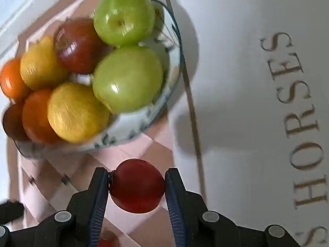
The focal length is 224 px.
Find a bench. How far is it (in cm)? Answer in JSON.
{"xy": [263, 74], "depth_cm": 15.7}
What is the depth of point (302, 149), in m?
0.131
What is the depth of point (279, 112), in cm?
14.6
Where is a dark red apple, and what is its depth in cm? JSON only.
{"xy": [78, 45], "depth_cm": 19.7}
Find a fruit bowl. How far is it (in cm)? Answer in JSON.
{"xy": [166, 88], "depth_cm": 17.6}
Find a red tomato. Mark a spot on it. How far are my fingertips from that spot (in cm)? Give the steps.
Where the fingertips would meet: pixel (137, 178), depth ≈ 12.9 cm
Red tomato: pixel (136, 185), depth ≈ 11.1 cm
Ahead = object depth - fingertip depth = 11.1 - 12.9 = -1.8 cm
Right of the fingertips ≈ -0.1 cm
Down from the fingertips ≈ -0.2 cm
Distance = sqrt(ahead^2 + right^2 + down^2) = sqrt((-1.8)^2 + (-0.1)^2 + (-0.2)^2) = 1.8 cm
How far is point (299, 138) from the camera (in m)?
0.134
